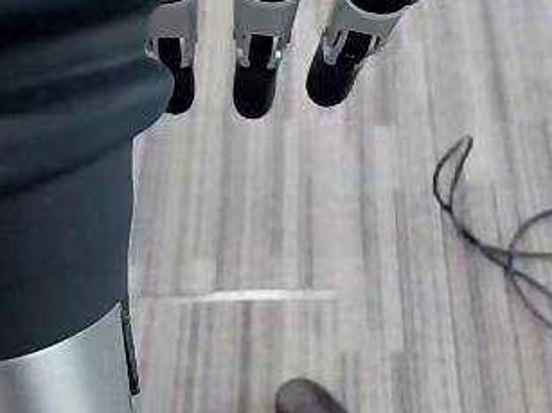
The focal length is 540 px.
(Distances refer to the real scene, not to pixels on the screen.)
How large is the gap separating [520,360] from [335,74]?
1.884ft

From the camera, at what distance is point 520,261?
69.9 cm

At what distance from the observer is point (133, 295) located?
0.748 meters

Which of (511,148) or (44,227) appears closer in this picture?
(44,227)

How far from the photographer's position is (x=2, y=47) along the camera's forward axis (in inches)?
2.03

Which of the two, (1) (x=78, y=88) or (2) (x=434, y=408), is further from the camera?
(2) (x=434, y=408)

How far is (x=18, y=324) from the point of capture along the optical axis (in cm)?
6.4

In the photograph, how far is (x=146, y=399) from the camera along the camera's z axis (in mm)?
671

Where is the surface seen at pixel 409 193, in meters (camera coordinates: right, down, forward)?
(0.175, -0.016, 0.763)

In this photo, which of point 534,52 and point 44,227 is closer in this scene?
point 44,227

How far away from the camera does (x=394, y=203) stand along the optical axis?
75.9 centimetres

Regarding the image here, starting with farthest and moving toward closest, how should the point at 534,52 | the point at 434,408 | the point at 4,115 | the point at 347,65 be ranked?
the point at 534,52 → the point at 434,408 → the point at 347,65 → the point at 4,115

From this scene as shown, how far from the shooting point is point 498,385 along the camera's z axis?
0.635 m

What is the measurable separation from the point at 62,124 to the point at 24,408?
41 millimetres

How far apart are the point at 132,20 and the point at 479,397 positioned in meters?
0.659

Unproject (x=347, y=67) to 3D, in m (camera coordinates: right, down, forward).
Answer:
(0.021, -0.042, 0.172)

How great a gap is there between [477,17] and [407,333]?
508 millimetres

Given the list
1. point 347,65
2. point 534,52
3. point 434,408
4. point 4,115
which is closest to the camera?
point 4,115

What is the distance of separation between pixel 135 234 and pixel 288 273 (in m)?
0.239

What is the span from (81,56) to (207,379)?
2.173 ft

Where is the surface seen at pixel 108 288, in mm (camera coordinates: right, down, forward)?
(-23, 11, 73)

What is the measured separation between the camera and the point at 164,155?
0.859m

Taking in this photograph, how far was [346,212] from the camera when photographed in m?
0.762
